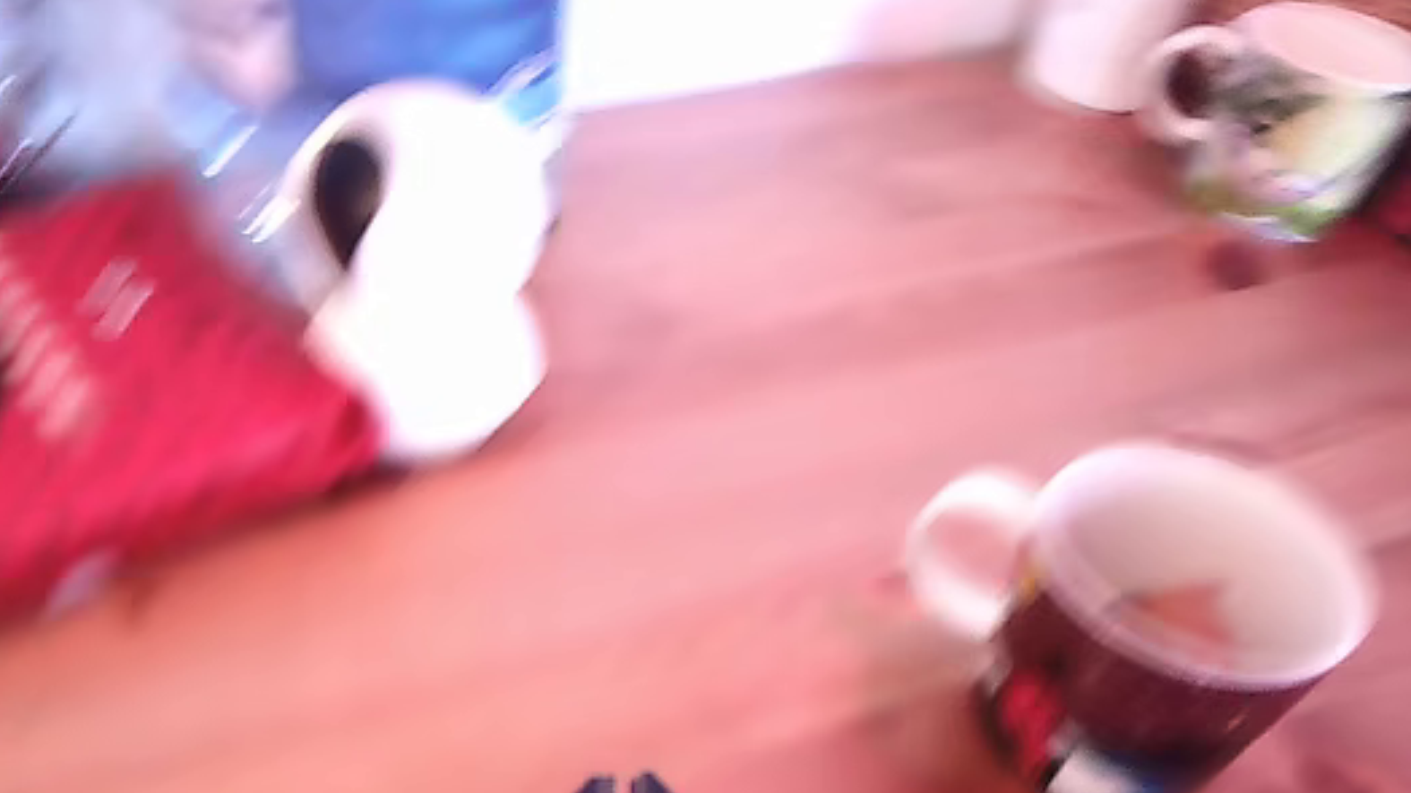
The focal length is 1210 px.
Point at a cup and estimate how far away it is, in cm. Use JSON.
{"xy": [1181, 595], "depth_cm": 34.7}
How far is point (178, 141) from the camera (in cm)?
50.8
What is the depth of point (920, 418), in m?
0.473
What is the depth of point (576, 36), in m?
0.588
